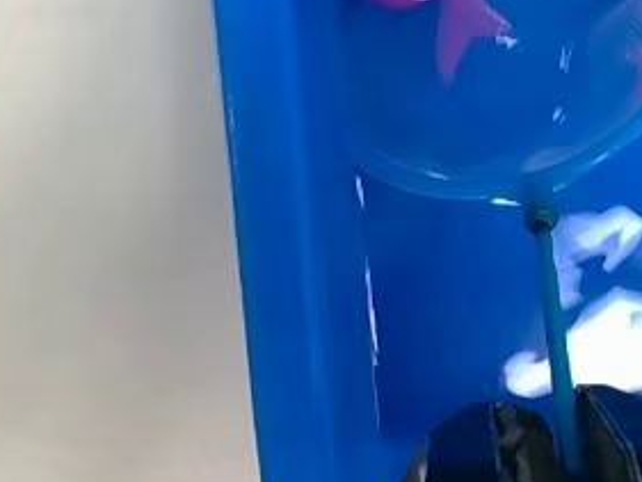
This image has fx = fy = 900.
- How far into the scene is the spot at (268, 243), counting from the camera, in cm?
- 12.4 cm
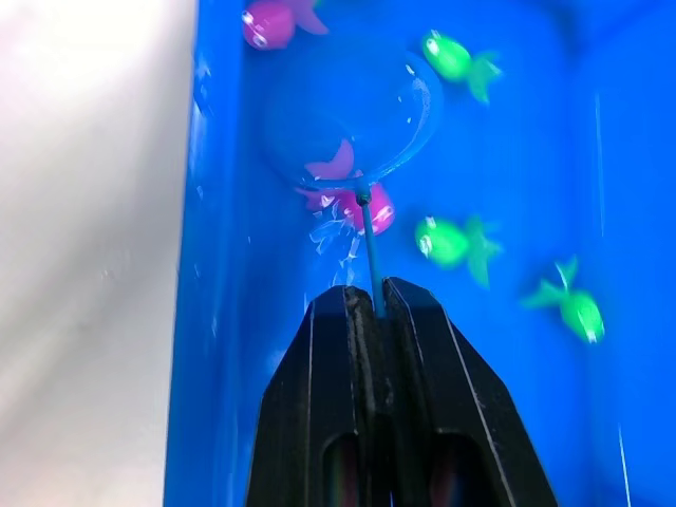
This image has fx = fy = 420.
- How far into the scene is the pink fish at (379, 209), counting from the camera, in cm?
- 15.9 cm
